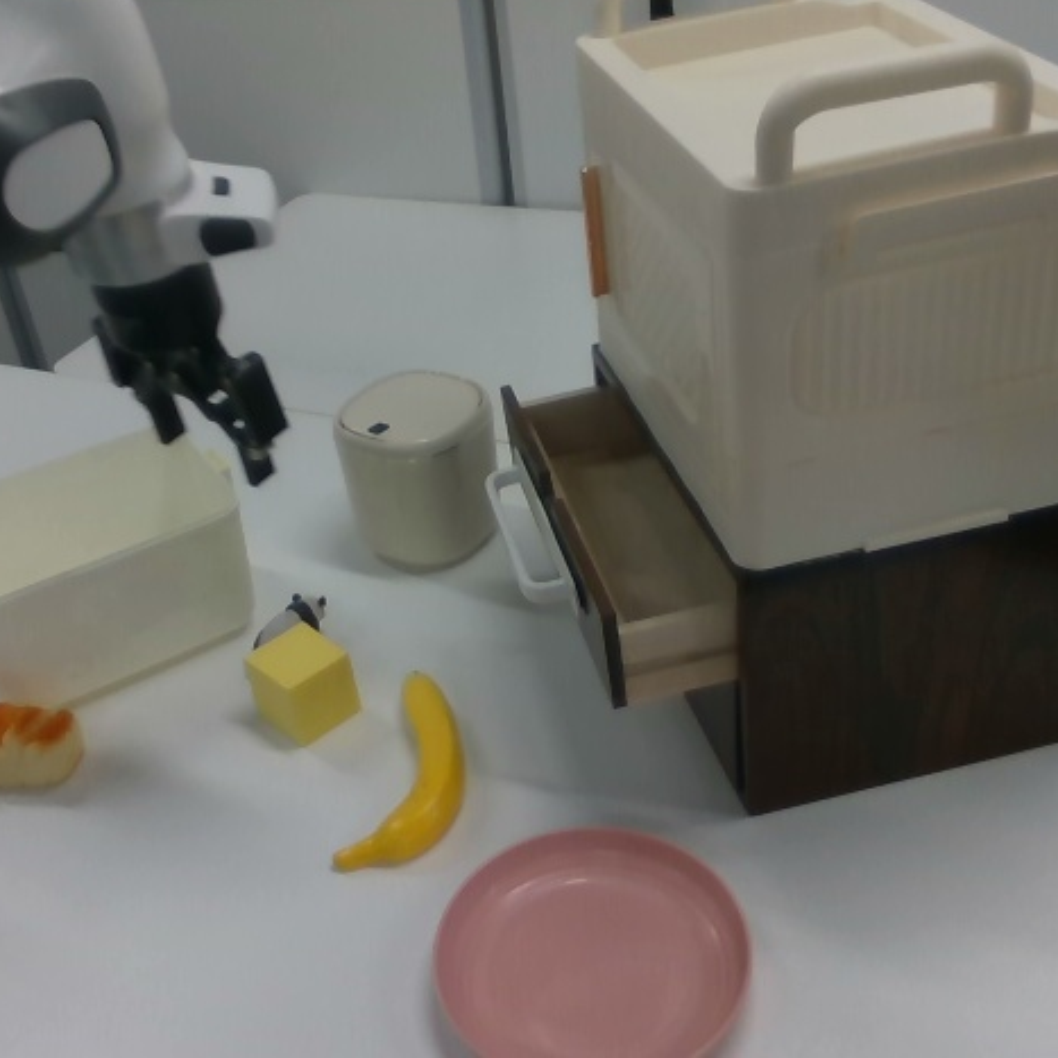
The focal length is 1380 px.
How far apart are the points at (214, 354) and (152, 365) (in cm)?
4.9
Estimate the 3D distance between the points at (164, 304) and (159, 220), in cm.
5.8
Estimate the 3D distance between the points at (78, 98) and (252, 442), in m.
0.247
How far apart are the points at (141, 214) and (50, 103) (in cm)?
9.5
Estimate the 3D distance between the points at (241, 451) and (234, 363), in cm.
7.0
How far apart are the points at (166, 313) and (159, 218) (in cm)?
6.6
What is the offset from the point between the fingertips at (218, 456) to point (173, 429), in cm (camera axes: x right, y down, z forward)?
-3.5, -2.0, 1.8
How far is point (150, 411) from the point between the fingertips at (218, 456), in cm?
5.7
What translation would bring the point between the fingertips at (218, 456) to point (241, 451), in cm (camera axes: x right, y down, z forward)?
2.4, -0.1, -5.4
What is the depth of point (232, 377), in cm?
85.3
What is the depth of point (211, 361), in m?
0.871
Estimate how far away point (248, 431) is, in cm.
87.9
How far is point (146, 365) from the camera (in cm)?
89.9
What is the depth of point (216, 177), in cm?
82.7
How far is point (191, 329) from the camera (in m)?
0.852
